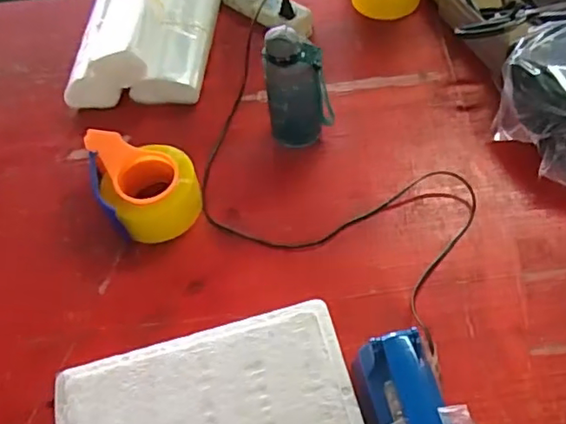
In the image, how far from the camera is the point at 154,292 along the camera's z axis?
2.298 feet

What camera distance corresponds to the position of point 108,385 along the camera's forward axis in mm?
576

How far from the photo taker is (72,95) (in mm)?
857

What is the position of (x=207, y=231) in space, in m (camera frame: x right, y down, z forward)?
(-0.095, 0.025, 0.739)

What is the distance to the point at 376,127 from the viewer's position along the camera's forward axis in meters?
0.812

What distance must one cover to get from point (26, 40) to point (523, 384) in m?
0.893

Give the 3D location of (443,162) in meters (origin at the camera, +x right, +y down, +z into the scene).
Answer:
(0.215, -0.066, 0.762)

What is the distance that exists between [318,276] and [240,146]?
0.743 feet

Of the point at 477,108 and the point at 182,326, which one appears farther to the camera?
the point at 477,108

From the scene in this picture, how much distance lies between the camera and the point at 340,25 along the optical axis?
0.925 metres

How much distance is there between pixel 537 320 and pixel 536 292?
0.034 m

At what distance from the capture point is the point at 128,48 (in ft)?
2.634

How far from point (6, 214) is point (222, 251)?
0.283 meters

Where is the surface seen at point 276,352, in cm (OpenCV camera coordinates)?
(-0.6, 14.0, 58.0)

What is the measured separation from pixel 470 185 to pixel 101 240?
1.552ft

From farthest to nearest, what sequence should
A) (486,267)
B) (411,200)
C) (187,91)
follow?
1. (187,91)
2. (411,200)
3. (486,267)

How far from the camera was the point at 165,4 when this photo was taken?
2.890ft

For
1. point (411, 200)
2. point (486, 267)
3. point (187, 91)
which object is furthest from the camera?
point (187, 91)

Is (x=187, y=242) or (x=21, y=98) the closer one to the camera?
(x=187, y=242)

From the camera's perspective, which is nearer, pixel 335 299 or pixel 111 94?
pixel 335 299

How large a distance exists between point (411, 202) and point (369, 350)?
0.827ft

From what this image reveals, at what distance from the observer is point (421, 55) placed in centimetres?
89.2

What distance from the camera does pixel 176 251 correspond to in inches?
28.59
